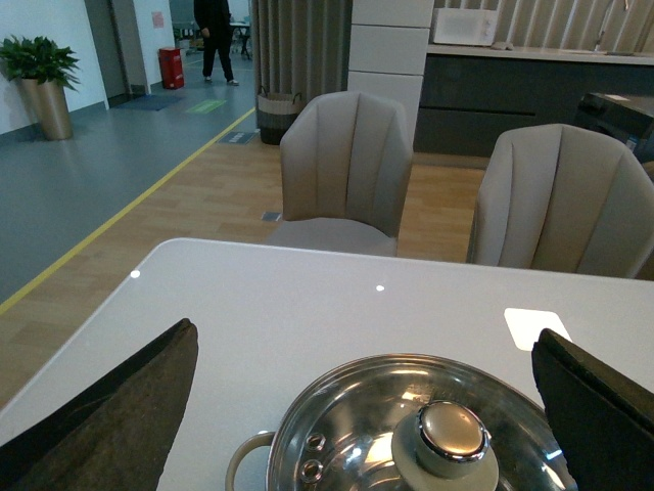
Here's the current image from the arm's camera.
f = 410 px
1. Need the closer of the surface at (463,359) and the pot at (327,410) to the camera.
The pot at (327,410).
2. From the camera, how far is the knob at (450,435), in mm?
257 mm.
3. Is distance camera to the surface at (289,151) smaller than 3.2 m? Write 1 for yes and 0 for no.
1
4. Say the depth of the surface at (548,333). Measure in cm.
9.7 cm.
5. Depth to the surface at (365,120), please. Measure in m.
1.391 m.
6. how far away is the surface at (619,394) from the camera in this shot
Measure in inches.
3.0 in.
